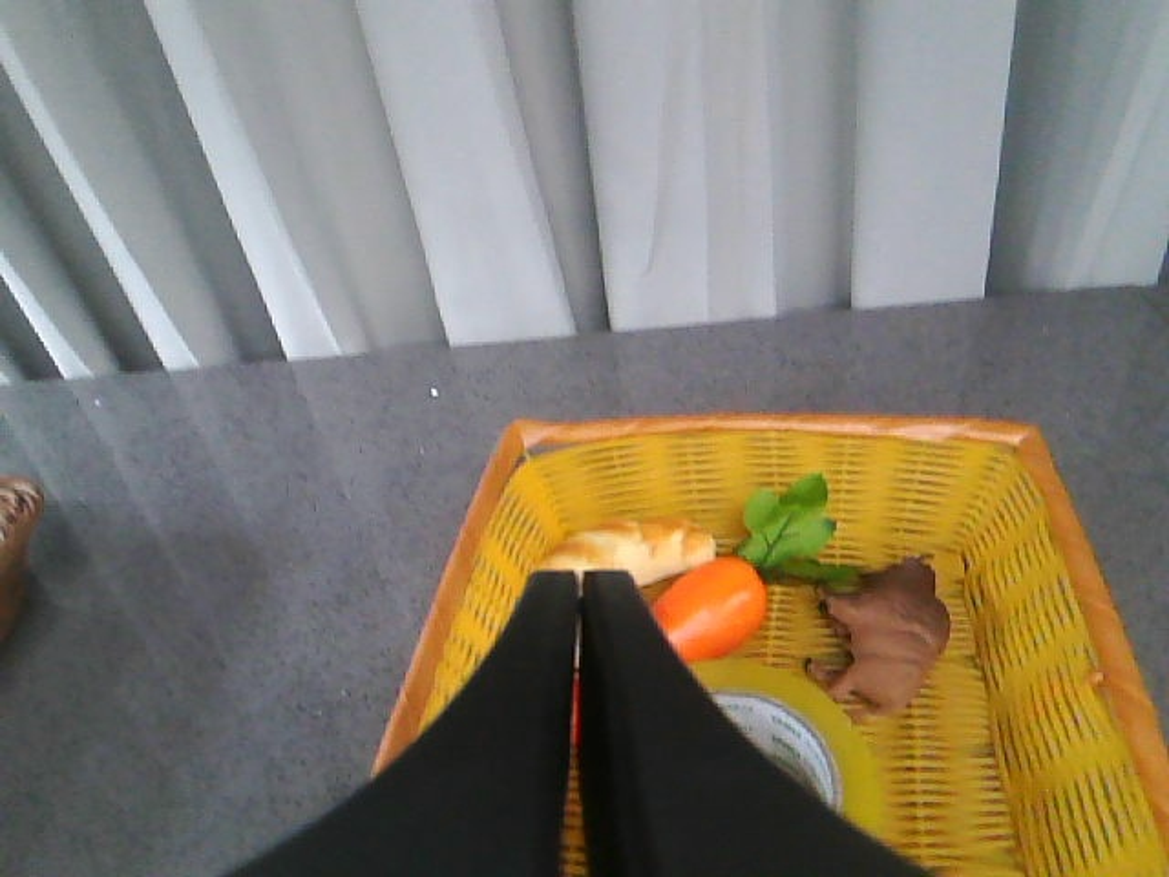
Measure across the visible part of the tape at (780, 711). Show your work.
Physical size ≈ 8.4 cm
Opposite edges: (725, 660), (883, 805)
Apparent size = √((883 - 725)² + (805 - 660)²) = 214 px
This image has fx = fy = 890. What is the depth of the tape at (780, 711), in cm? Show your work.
Depth = focal length · physical size / apparent size = 890 · 8.4 / 214 = 34.9 cm
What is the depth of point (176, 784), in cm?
45.1
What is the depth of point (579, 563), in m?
0.45
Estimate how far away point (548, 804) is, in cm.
6.5
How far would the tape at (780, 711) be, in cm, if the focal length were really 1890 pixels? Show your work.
Depth = focal length · physical size / apparent size = 1890 · 8.4 / 214 = 74.2 cm
